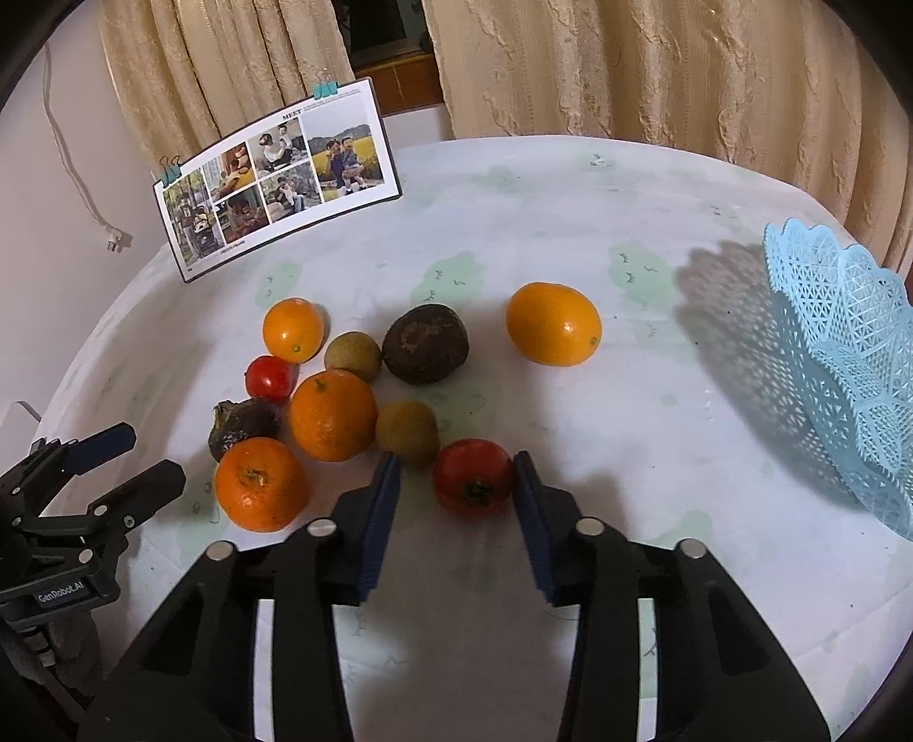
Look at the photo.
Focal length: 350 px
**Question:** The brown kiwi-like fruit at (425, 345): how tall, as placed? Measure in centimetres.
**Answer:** 2.2 centimetres

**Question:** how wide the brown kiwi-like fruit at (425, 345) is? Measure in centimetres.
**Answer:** 3.9 centimetres

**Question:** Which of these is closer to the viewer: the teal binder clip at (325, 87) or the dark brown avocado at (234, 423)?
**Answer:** The dark brown avocado

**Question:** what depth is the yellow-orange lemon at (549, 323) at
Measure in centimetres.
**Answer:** 14.0 centimetres

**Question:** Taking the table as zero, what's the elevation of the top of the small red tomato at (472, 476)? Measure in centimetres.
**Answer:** 2.3 centimetres

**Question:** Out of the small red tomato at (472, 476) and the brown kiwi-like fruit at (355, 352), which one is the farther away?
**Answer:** The brown kiwi-like fruit

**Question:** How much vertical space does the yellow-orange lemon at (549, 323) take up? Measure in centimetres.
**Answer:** 3.1 centimetres

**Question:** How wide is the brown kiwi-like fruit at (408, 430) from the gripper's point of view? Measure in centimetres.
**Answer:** 2.3 centimetres

